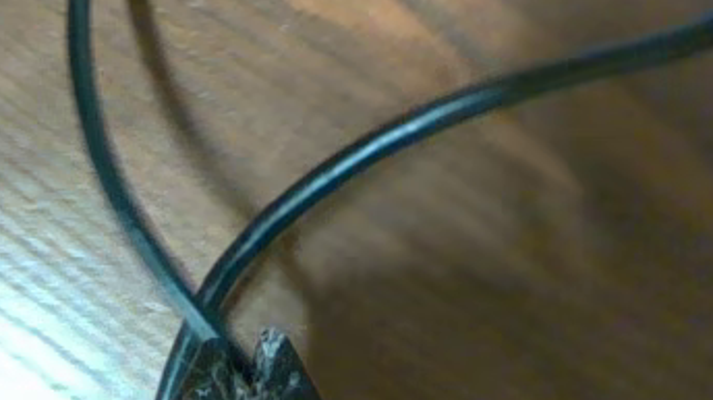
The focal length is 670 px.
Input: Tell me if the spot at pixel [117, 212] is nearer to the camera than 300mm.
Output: yes
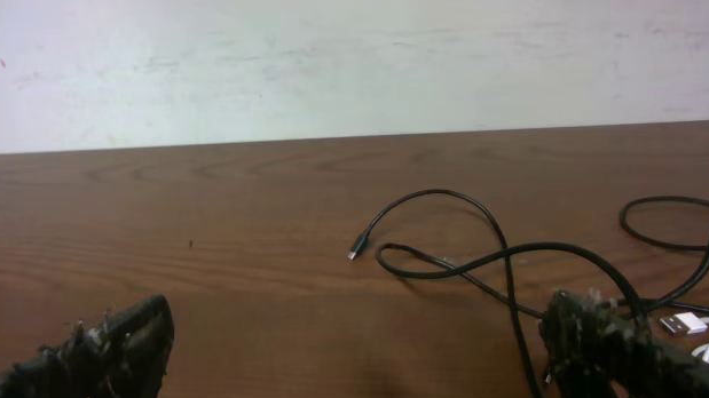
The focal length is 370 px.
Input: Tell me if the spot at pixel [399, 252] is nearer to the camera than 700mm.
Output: yes
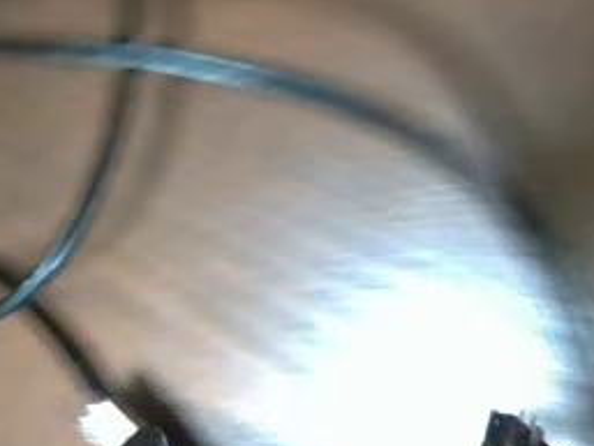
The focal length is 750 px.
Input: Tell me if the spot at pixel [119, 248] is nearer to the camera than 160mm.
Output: no
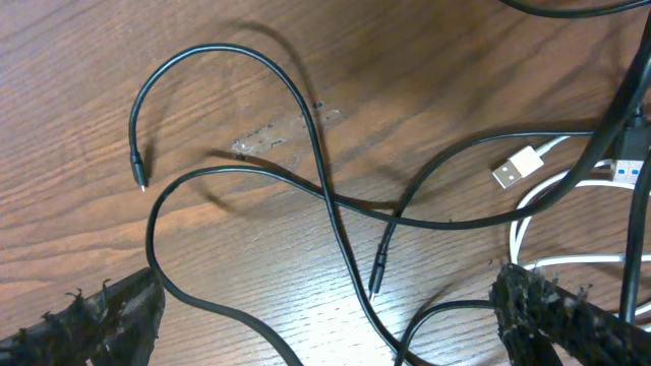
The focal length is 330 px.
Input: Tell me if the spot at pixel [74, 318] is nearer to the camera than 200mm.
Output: yes
